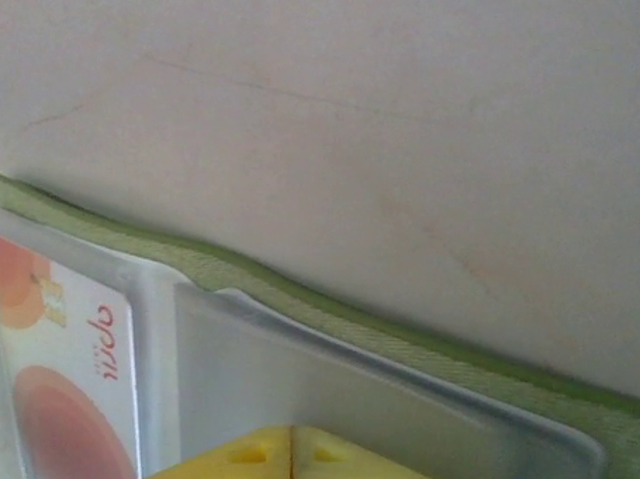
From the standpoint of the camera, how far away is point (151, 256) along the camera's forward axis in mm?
112

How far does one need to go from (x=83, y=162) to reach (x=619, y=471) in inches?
4.69

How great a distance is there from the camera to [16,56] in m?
0.130

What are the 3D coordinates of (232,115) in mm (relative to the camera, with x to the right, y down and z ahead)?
(-15, -22, 97)

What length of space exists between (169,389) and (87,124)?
0.062 metres

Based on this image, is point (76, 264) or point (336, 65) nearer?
point (336, 65)

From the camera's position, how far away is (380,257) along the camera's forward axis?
0.088m

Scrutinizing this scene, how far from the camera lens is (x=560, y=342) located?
0.249 feet

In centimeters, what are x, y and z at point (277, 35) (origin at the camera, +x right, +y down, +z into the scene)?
(-0.7, -3.2, 8.7)

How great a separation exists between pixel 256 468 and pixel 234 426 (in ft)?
0.123

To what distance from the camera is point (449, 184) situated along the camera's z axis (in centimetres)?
7.9

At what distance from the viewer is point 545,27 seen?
0.219 ft

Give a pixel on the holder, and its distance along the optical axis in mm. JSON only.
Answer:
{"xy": [426, 356], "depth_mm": 84}

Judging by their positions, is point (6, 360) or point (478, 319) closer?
point (478, 319)

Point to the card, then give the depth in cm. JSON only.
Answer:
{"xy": [68, 368], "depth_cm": 13.0}

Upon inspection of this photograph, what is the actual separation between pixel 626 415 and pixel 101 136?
0.110 meters

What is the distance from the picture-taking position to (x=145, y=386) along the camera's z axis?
0.389ft

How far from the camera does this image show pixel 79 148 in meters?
0.126

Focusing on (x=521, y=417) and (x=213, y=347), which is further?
(x=213, y=347)
